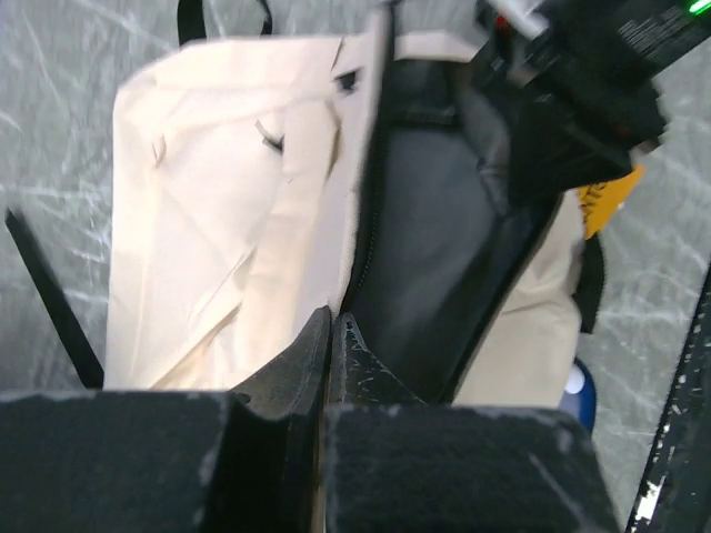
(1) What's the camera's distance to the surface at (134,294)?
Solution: About 38.8 centimetres from the camera.
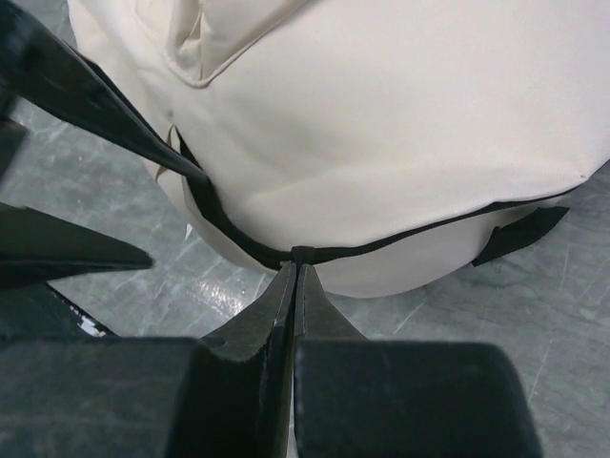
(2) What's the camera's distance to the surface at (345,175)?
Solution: About 20.6 centimetres from the camera.
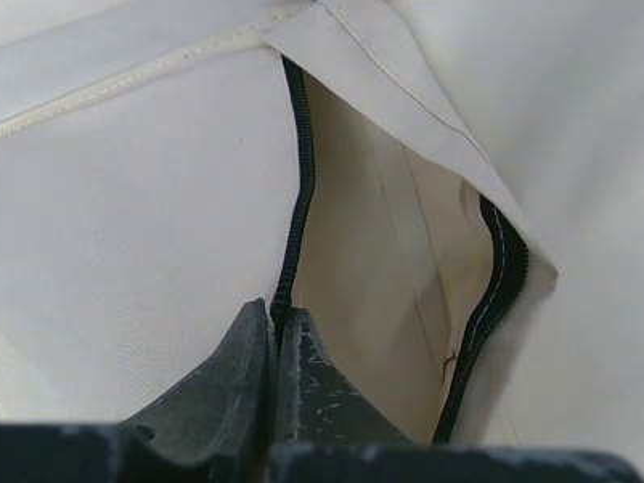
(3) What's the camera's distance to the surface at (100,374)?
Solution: About 21.3 centimetres from the camera.
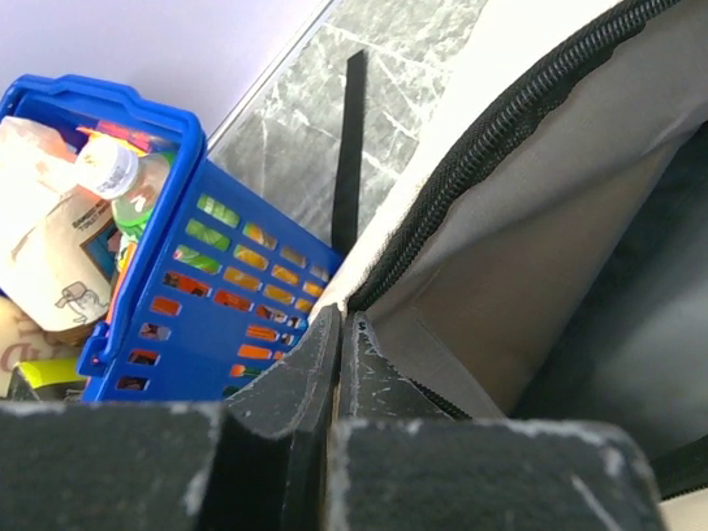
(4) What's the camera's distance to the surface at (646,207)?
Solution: About 29.9 centimetres from the camera.
